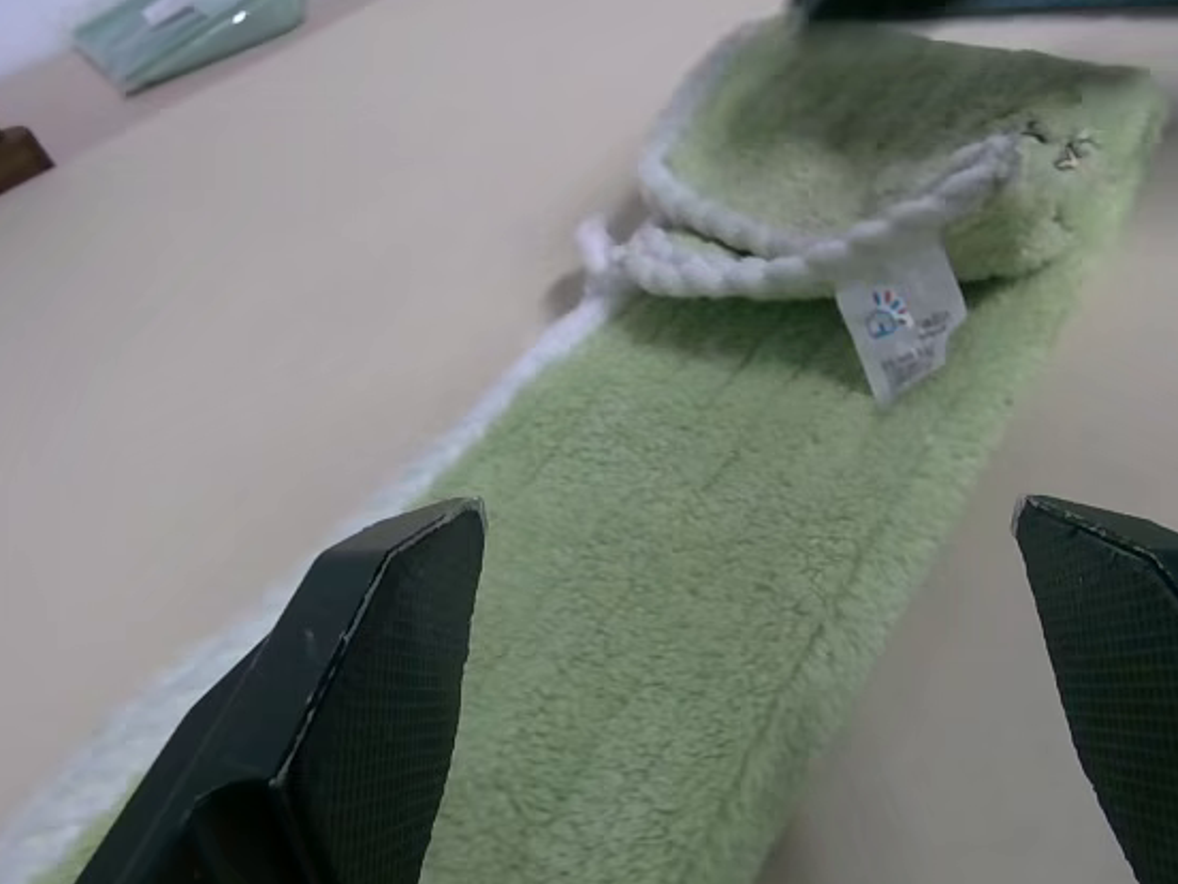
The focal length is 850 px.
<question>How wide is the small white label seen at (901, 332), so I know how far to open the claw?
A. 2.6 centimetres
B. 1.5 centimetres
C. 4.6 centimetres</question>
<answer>A.</answer>
